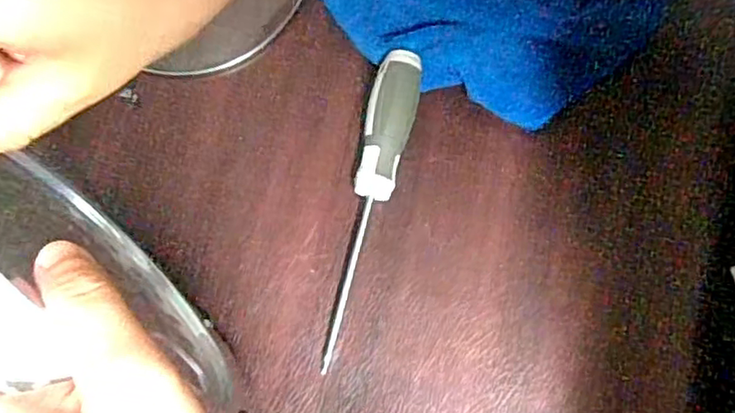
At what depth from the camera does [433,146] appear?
380mm

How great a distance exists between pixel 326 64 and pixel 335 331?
6.45 inches

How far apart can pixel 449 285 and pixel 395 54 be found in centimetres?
13.7

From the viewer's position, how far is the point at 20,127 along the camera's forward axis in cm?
19.2

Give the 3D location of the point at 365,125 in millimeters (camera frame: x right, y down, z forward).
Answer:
(-1, -47, 366)

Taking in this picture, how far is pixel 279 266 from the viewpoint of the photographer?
1.214 ft

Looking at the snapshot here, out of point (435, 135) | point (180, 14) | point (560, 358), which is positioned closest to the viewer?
point (180, 14)

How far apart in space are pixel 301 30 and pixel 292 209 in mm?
115

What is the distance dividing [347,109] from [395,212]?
0.07 m

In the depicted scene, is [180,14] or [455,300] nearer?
[180,14]

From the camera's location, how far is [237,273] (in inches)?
14.56

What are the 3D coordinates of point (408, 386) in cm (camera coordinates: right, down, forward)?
(2.2, 9.8, 34.5)

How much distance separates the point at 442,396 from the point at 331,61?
210 mm

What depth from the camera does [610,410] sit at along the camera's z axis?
0.33 m

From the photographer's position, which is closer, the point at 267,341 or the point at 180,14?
the point at 180,14

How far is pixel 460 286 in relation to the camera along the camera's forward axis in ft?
1.17

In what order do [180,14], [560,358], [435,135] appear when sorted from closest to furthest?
[180,14] < [560,358] < [435,135]

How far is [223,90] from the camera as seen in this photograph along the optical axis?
40.4 cm

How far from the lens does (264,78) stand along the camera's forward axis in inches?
15.80

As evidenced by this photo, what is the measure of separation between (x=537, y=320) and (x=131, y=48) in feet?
0.83

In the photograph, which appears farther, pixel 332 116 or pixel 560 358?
pixel 332 116

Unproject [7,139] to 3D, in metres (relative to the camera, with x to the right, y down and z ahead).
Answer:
(-0.109, -0.020, 0.192)

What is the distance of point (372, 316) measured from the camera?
358 millimetres
